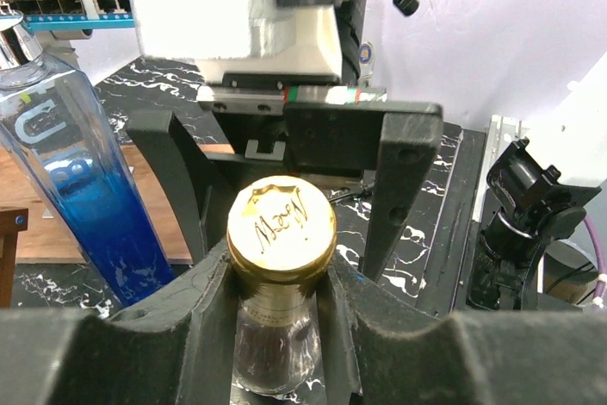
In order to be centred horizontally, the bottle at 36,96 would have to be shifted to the right.
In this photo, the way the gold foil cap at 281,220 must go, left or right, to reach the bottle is left.
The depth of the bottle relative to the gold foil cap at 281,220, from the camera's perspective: farther.
